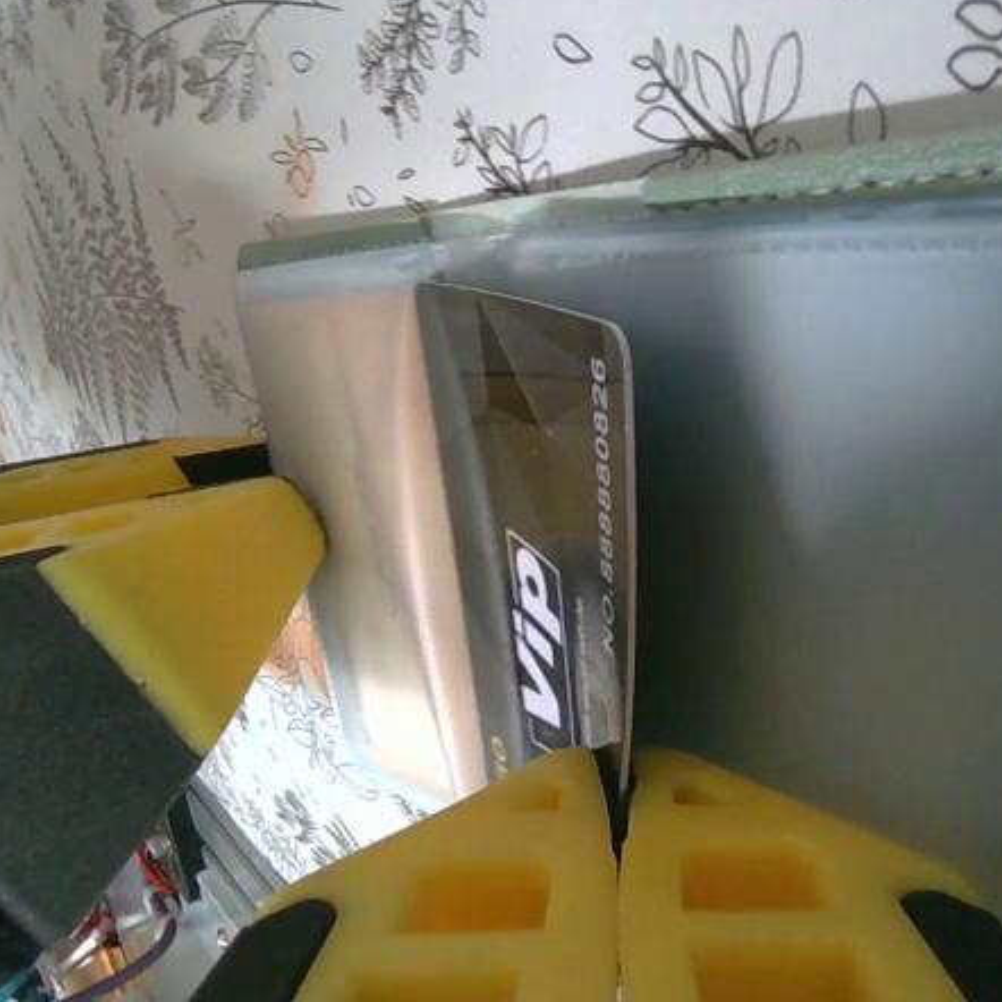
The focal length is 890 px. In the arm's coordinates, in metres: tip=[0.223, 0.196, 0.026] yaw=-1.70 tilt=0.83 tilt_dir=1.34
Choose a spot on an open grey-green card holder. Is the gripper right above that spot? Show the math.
Open grey-green card holder: at (894, 483)
Spot straight below the gripper: (691, 743)
Error right in the picture: about 0.022 m
Error up in the picture: about 0.038 m
Picture right, in the arm's axes = (cos(yaw), sin(yaw)) = (cos(-1.70), sin(-1.70)) = (-0.129, -0.992)
Picture up, in the arm's axes = (-sin(yaw), cos(yaw)) = (0.992, -0.129)
Move = error right * picture right + error up * picture up = 0.022 * (-0.129, -0.992) + 0.038 * (0.992, -0.129) = (0.035, -0.027) m
Goal = tip + move = (0.223, 0.196) + (0.035, -0.027) = (0.258, 0.169) m
Length of the move = sqrt(0.035^2 + (-0.027)^2) = 0.044 m
Lined up (within 0.02 m)? 0.044 >= 0.02, so no
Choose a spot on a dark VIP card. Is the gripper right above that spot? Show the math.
Dark VIP card: at (542, 529)
Spot straight below the gripper: (691, 743)
Error right in the picture: about -0.017 m
Error up in the picture: about 0.023 m
Picture right, in the arm's axes = (cos(yaw), sin(yaw)) = (cos(-1.70), sin(-1.70)) = (-0.129, -0.992)
Picture up, in the arm's axes = (-sin(yaw), cos(yaw)) = (0.992, -0.129)
Move = error right * picture right + error up * picture up = -0.017 * (-0.129, -0.992) + 0.023 * (0.992, -0.129) = (0.025, 0.014) m
Goal = tip + move = (0.223, 0.196) + (0.025, 0.014) = (0.248, 0.210) m
Length of the move = sqrt(0.025^2 + 0.014^2) = 0.029 m
Lined up (within 0.02 m)? 0.029 >= 0.02, so no
